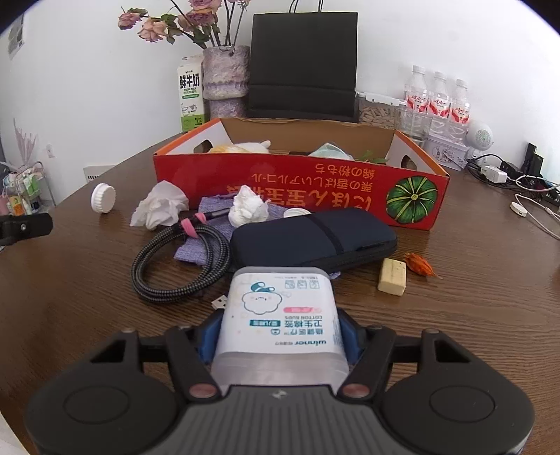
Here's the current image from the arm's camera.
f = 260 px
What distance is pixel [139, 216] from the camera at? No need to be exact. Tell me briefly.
10 in.
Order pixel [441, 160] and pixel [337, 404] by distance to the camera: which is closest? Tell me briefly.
pixel [337, 404]
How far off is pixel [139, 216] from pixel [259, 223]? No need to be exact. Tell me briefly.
5 in or so.
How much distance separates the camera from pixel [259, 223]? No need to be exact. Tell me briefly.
Looks like 9 in.
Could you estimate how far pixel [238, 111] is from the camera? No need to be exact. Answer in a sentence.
I'd say 24 in.
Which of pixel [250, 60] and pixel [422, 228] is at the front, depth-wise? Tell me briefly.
Going with pixel [422, 228].
